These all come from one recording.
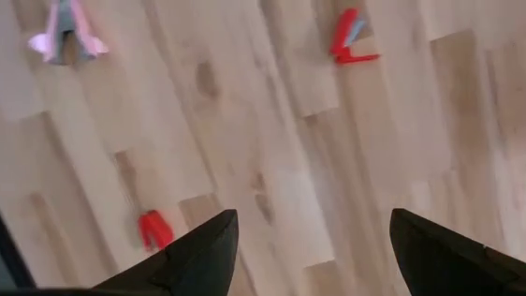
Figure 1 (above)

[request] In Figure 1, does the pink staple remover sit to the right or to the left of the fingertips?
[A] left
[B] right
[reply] A
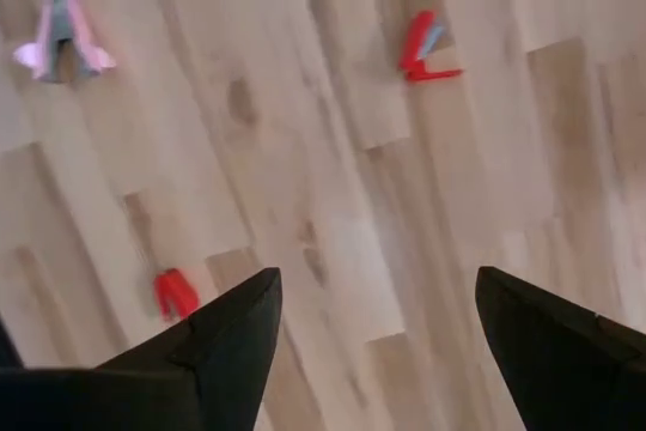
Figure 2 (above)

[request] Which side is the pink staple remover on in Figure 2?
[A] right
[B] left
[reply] B
